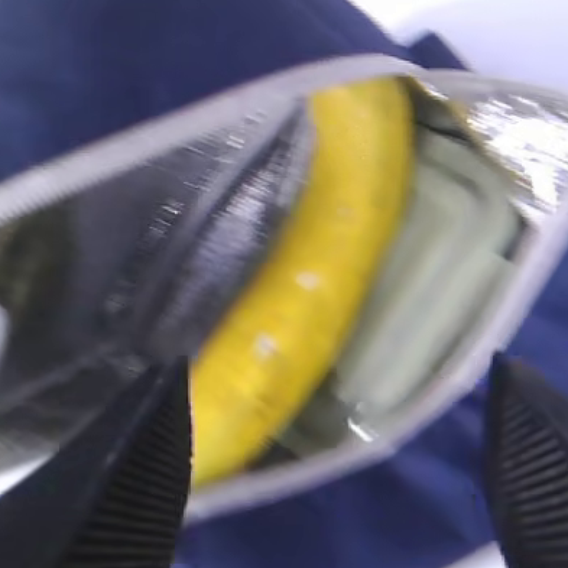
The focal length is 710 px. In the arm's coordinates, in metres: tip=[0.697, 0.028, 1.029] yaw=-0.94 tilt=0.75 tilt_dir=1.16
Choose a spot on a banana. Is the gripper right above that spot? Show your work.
Banana: pixel (308, 270)
Going straight down, the gripper lands at: (538, 404)
Error right in the picture ~ -0.064 m
Error up in the picture ~ 0.049 m
Picture right, in the arm's axes = (cos(yaw), sin(yaw)) = (cos(-0.94), sin(-0.94)) = (0.590, -0.808)
Picture up, in the arm's axes = (-sin(yaw), cos(yaw)) = (0.808, 0.590)
Move = error right * picture right + error up * picture up = -0.064 * (0.590, -0.808) + 0.049 * (0.808, 0.590) = (0.002, 0.081) m
Goal = tip + move = (0.697, 0.028) + (0.002, 0.081) = (0.699, 0.109) m
Distance to move = sqrt(0.002**2 + 0.081**2) = 0.081 m
Lined up (within 0.02 m)? 0.081 >= 0.02, so no
